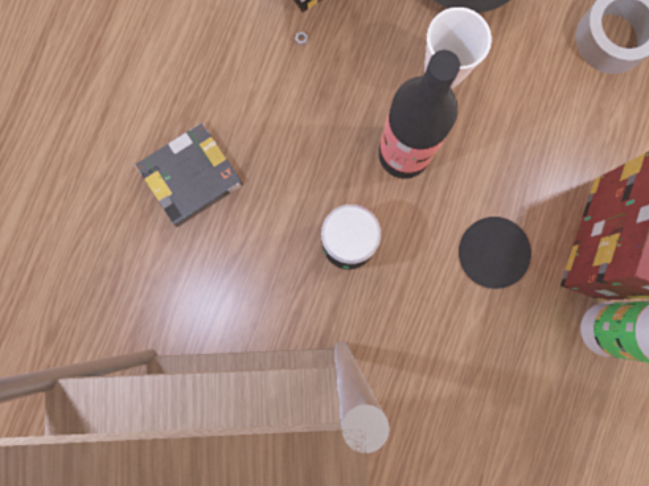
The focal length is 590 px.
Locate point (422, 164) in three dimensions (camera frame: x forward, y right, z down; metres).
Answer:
(0.771, 0.129, -0.103)

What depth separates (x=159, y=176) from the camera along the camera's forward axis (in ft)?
2.70

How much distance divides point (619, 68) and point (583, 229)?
24.4cm

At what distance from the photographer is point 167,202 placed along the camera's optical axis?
81.9 centimetres

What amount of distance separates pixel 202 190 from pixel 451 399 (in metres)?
0.45

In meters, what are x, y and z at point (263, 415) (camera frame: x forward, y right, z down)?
(0.513, -0.053, 0.152)

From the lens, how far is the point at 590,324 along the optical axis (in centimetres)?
78.6

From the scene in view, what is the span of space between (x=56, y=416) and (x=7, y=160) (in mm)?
482

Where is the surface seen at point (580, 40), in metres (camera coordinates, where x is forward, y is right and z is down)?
(0.850, 0.376, -0.296)

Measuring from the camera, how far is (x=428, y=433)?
0.80 meters

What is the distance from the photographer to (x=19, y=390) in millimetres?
458

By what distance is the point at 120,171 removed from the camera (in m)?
0.85

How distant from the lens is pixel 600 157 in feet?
2.77

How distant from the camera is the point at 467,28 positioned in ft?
2.61

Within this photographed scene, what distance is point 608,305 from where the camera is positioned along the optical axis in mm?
771
